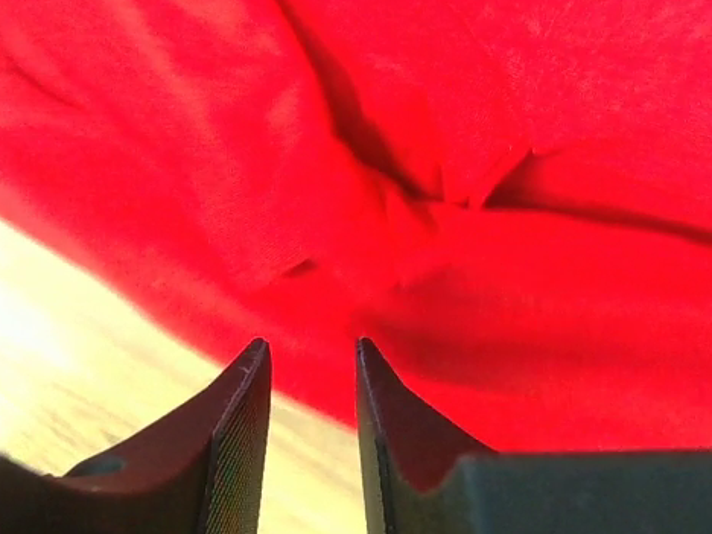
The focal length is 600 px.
less depth (point column 193, row 95 vs point column 314, row 332): Point column 193, row 95
camera depth of point column 152, row 154: 0.183 metres
farther from camera (point column 260, row 368 vs point column 308, row 232): Point column 308, row 232
point column 308, row 133 → point column 308, row 232 length: 0.025 metres
more distant: point column 63, row 104 or point column 308, row 133: Point column 63, row 104
distance from point column 260, row 368 to point column 152, row 154: 0.091 metres
